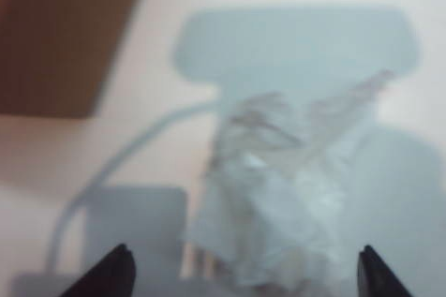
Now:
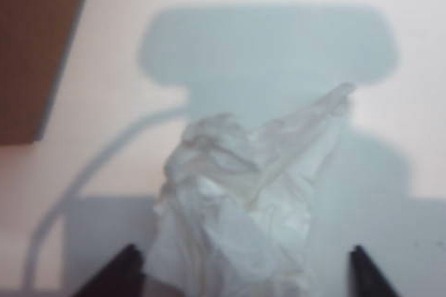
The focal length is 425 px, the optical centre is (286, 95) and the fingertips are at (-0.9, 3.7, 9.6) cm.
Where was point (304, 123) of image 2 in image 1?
[346, 104]
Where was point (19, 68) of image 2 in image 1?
[73, 54]
